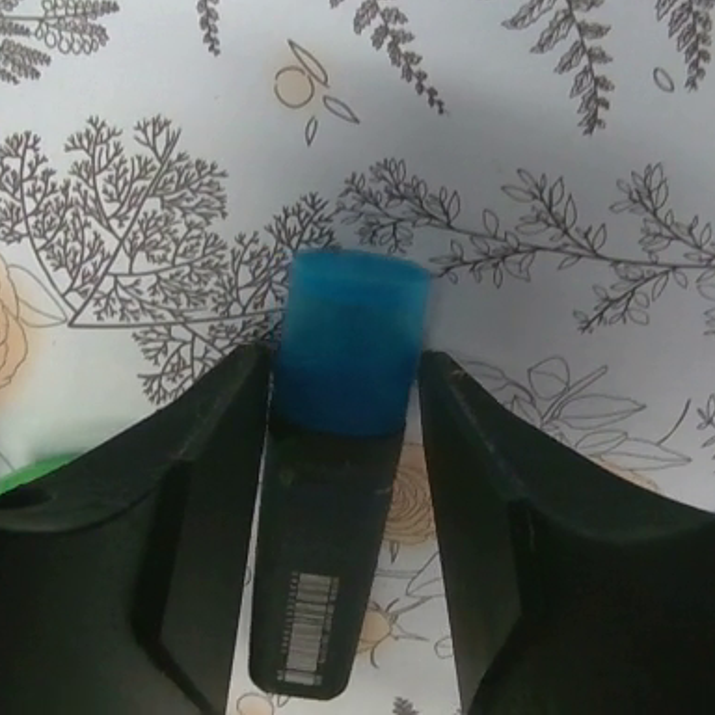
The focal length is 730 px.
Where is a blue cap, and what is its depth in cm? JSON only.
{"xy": [352, 328], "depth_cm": 13.1}
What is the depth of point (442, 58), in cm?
13.3
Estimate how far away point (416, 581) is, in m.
0.169
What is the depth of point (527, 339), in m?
0.149
